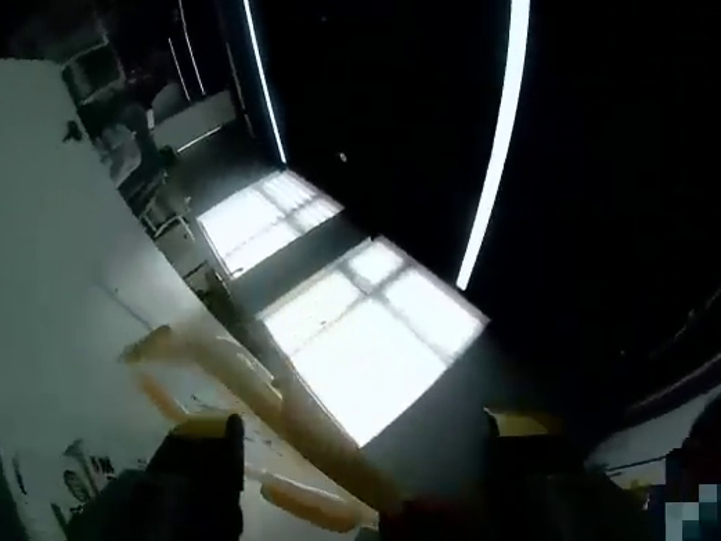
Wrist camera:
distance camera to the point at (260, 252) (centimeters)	349.3
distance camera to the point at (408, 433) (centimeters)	211.0
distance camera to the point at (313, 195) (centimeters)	408.9
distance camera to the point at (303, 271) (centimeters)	328.1
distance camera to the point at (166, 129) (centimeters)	397.3
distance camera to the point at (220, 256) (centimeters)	348.2
